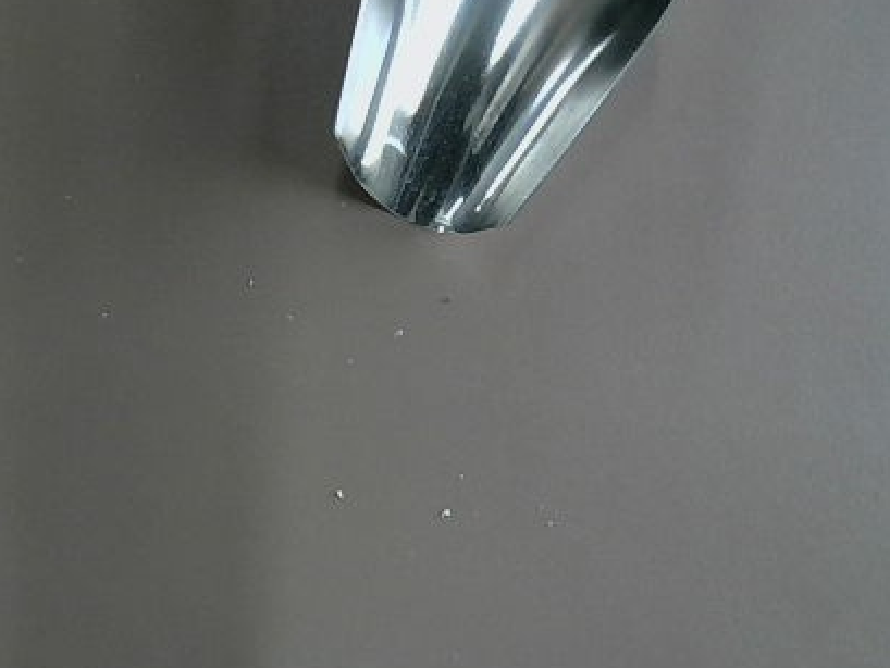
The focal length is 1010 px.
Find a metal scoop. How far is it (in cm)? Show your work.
Position in the image: (510, 44)
Endpoints: (357, 11), (625, 71)
Apparent size = sqrt((625 - 357)^2 + (71 - 11)^2) = 275 px
Actual size ≈ 8.9 cm
Depth = focal length * actual size / apparent size = 1010 * 8.9 / 275 = 32.7 cm
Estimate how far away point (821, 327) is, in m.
0.363
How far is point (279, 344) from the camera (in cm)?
36.3
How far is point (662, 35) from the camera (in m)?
0.357
